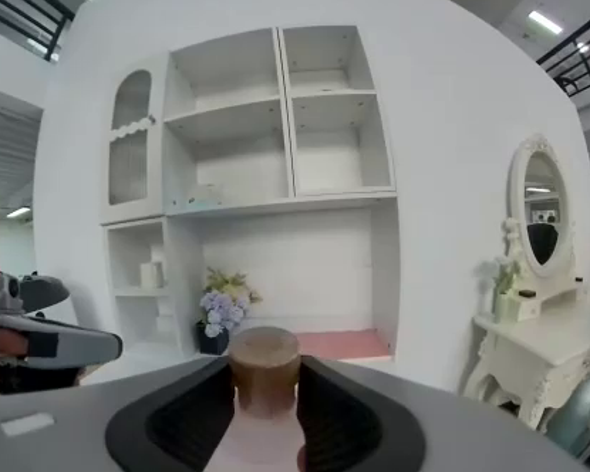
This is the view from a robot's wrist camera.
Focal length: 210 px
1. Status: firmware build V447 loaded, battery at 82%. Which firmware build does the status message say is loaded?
Build V447
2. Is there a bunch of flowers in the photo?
Yes, there is a bunch of flowers in a dark pot.
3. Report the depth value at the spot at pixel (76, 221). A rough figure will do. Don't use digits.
Thirty-four inches.
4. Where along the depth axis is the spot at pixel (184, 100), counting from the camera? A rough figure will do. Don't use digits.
Twenty-nine inches.
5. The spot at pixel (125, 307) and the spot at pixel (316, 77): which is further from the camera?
The spot at pixel (316, 77).
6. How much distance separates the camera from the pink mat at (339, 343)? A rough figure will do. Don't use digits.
Twenty-eight inches.
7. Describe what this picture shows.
A gripper holds a brown cylindrical object in front of a white shelf unit with flowers and a pink mat, with a white dressing table and mirror to the right.
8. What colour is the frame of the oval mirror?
The mirror's frame is white.
